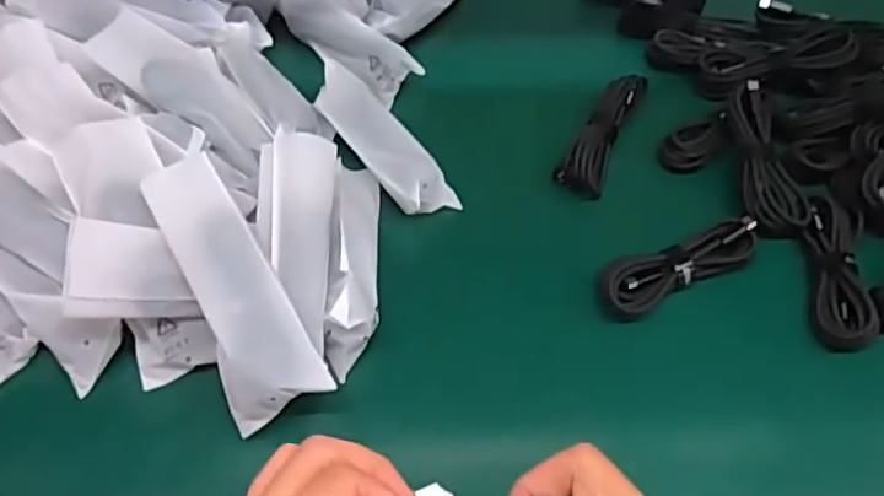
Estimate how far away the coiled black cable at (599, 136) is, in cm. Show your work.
Edges: (636, 74), (576, 193)
Real size ~ 9.7 cm
Apparent size = sqrt((636 - 576)**2 + (193 - 74)**2) = 133 px
Focal length ~ 740 px
Distance = focal length * real size / apparent size = 740 * 9.7 / 133 = 54.0 cm
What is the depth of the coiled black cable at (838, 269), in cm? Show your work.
Edges: (810, 198), (856, 351)
Real size ~ 10.2 cm
Apparent size = sqrt((856 - 810)**2 + (351 - 198)**2) = 160 px
Distance = focal length * real size / apparent size = 740 * 10.2 / 160 = 47.2 cm
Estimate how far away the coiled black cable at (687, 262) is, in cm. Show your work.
Edges: (601, 302), (758, 224)
Real size ~ 11.2 cm
Apparent size = sqrt((758 - 601)**2 + (302 - 224)**2) = 175 px
Distance = focal length * real size / apparent size = 740 * 11.2 / 175 = 47.4 cm
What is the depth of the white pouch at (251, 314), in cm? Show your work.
Edges: (166, 168), (285, 406)
Real size ~ 14.9 cm
Apparent size = sqrt((285 - 166)**2 + (406 - 168)**2) = 266 px
Distance = focal length * real size / apparent size = 740 * 14.9 / 266 = 41.5 cm
